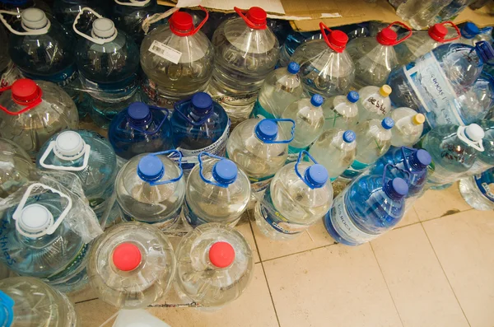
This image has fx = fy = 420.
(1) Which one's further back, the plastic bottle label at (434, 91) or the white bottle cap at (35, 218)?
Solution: Of the plastic bottle label at (434, 91) and the white bottle cap at (35, 218), the camera is farther from the plastic bottle label.
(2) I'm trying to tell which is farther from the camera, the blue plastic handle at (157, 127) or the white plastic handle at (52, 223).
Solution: Of the blue plastic handle at (157, 127) and the white plastic handle at (52, 223), the one with the larger depth is the blue plastic handle.
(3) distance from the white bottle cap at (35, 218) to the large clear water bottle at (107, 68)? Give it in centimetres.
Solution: The white bottle cap at (35, 218) and the large clear water bottle at (107, 68) sit about 36.4 cm from each other.
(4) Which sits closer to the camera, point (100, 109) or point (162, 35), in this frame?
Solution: Comparing point (100, 109) and point (162, 35), the smaller distance from the camera belongs to point (162, 35).
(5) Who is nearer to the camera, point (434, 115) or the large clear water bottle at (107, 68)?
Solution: Of point (434, 115) and the large clear water bottle at (107, 68), the lower depth value goes to the large clear water bottle at (107, 68).
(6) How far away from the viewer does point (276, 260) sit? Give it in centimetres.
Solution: The distance between the lens and point (276, 260) is 97.2 cm.
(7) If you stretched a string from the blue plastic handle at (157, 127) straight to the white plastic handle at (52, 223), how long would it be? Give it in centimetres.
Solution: The blue plastic handle at (157, 127) and the white plastic handle at (52, 223) are 26.1 cm apart.
